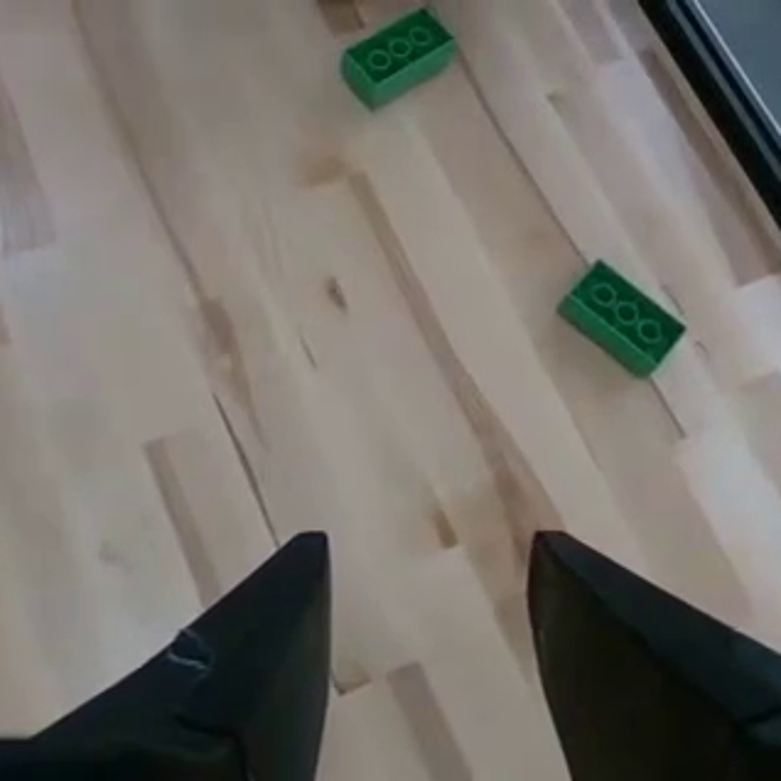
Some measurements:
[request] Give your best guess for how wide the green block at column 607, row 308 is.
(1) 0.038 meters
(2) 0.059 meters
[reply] 1
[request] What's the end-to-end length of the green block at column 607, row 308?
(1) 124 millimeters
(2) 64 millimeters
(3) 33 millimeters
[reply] 2
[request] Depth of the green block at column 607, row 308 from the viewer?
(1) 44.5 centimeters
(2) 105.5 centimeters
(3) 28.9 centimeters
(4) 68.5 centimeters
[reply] 1
